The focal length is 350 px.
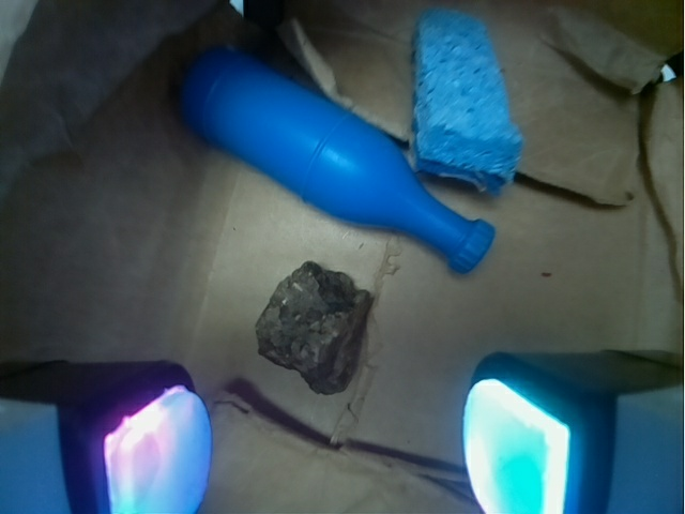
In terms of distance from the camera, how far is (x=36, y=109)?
0.230 ft

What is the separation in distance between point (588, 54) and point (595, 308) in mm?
98

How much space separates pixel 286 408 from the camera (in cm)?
12.0

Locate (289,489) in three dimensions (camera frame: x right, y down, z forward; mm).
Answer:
(-12, 75, 114)

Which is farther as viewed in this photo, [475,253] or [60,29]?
[475,253]

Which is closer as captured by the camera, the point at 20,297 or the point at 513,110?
the point at 20,297

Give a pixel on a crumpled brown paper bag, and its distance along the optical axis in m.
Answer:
[108, 269], 0.114 m

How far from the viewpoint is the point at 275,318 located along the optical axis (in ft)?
0.337

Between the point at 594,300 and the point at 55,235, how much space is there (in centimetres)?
17.6

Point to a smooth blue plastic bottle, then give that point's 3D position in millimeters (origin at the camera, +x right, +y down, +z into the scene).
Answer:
(322,155), at (-1, -32, 105)

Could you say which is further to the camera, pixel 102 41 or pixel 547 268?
pixel 547 268

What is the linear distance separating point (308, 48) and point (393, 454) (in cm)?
13.4

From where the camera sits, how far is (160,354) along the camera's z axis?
0.125 metres

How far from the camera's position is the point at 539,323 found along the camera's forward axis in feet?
0.390

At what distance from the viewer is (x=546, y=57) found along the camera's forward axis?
13.6cm

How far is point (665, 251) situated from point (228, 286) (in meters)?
0.164

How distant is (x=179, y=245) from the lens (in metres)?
0.130

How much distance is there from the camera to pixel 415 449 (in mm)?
115

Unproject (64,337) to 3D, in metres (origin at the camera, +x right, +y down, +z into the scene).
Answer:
(-0.080, 0.023, 0.103)
